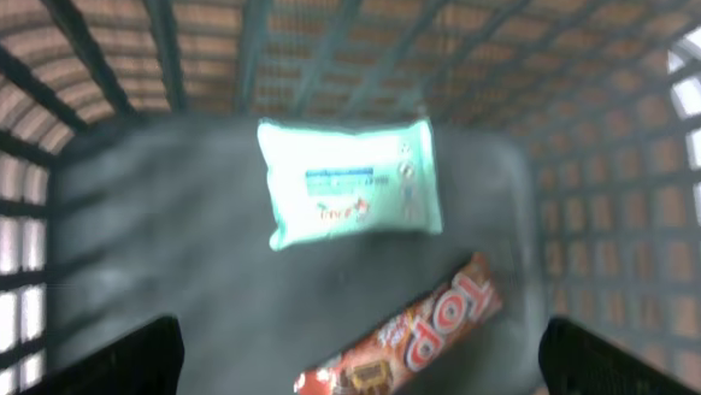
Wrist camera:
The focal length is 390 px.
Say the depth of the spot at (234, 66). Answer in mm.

203 mm.

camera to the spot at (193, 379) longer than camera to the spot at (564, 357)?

Yes.

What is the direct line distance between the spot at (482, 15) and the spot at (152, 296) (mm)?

245 mm.

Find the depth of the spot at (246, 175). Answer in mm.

274 mm.

